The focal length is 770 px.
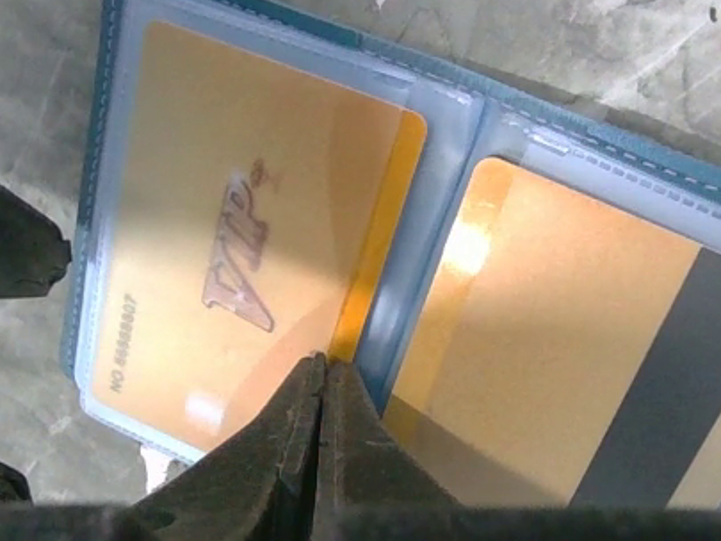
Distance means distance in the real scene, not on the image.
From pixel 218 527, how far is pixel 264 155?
8.1cm

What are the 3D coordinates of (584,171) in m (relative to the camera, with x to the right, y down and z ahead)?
(0.033, -0.015, 0.116)

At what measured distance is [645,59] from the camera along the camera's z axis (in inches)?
4.61

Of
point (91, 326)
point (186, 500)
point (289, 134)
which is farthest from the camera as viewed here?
point (91, 326)

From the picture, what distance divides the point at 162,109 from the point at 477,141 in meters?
0.06

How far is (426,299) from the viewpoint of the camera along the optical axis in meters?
0.13

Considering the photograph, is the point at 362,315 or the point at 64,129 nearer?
the point at 362,315

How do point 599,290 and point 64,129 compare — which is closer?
point 599,290

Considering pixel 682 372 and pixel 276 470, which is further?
pixel 682 372

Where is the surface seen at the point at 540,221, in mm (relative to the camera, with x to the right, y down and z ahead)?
(27, -7, 118)

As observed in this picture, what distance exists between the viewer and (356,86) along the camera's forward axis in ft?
0.42

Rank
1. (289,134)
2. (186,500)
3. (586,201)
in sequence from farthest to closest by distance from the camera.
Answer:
(289,134) > (586,201) > (186,500)

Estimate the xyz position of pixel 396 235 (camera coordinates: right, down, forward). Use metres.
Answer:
(0.006, -0.006, 0.134)

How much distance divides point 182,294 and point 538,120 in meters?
0.08

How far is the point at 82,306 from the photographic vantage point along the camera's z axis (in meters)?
0.17

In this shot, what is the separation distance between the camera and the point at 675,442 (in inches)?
4.68

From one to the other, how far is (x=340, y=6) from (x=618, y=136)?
5.5cm

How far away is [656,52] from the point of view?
0.12 m

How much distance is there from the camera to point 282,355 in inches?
5.95

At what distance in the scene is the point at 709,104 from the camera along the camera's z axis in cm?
11.4

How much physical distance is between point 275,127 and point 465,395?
0.06m

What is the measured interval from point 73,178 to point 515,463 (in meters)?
0.12

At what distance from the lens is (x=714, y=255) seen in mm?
110
